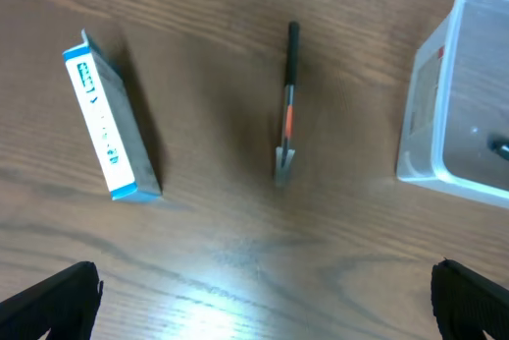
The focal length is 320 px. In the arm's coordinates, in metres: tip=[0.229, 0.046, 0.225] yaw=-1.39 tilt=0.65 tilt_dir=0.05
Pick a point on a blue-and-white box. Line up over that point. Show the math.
Blue-and-white box: pixel (98, 84)
Going straight down, the gripper lands at: (251, 238)
Error right in the image ≈ -0.133 m
Error up in the image ≈ 0.126 m
Image right, in the arm's axes = (cos(yaw), sin(yaw)) = (cos(-1.39), sin(-1.39)) = (0.180, -0.984)
Image up, in the arm's axes = (-sin(yaw), cos(yaw)) = (0.984, 0.180)
Move = error right * image right + error up * image up = -0.133 * (0.180, -0.984) + 0.126 * (0.984, 0.180) = (0.100, 0.154) m
New position = tip + move = (0.229, 0.046) + (0.100, 0.154) = (0.329, 0.200) m
Length of the move = sqrt(0.100^2 + 0.154^2) = 0.184 m
Already lined up (within 0.02 m)? 0.184 >= 0.02, so no
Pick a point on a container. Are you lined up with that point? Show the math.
Container: pixel (499, 87)
Going straight down, the gripper lands at: (251, 238)
Error right in the image ≈ 0.294 m
Error up in the image ≈ 0.179 m
Image right, in the arm's axes = (cos(yaw), sin(yaw)) = (cos(-1.39), sin(-1.39)) = (0.180, -0.984)
Image up, in the arm's axes = (-sin(yaw), cos(yaw)) = (0.984, 0.180)
Move = error right * image right + error up * image up = 0.294 * (0.180, -0.984) + 0.179 * (0.984, 0.180) = (0.229, -0.257) m
New position = tip + move = (0.229, 0.046) + (0.229, -0.257) = (0.458, -0.211) m
Length of the move = sqrt(0.229^2 + (-0.257)^2) = 0.344 m
Lined up (within 0.02 m)? 0.344 >= 0.02, so no
